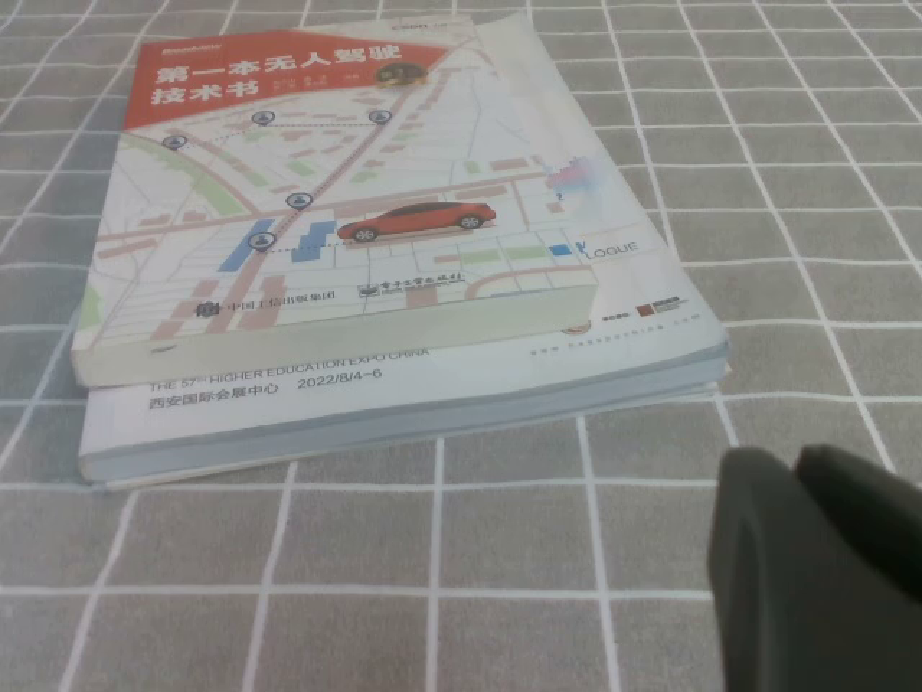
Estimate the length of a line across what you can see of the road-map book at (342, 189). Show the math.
Real size ~ 19.8 cm
Endpoints: (101, 218), (578, 161)
Apparent size = sqrt((578 - 101)**2 + (218 - 161)**2) = 480 px
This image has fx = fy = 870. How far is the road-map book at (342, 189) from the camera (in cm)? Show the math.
Depth = focal length * real size / apparent size = 870 * 19.8 / 480 = 35.9 cm
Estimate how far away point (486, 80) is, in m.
0.411
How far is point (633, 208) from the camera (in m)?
0.357
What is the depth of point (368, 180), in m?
0.349
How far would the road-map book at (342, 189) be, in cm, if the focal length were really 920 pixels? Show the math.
Depth = focal length * real size / apparent size = 920 * 19.8 / 480 = 38.0 cm
